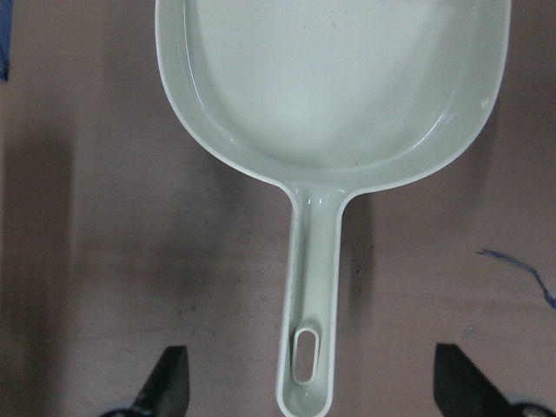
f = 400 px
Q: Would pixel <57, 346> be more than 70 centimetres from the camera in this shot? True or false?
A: false
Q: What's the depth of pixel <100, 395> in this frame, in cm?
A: 31.6 centimetres
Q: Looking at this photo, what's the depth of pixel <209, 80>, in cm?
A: 29.5 centimetres
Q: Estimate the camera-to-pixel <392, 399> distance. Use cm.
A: 31.4 centimetres
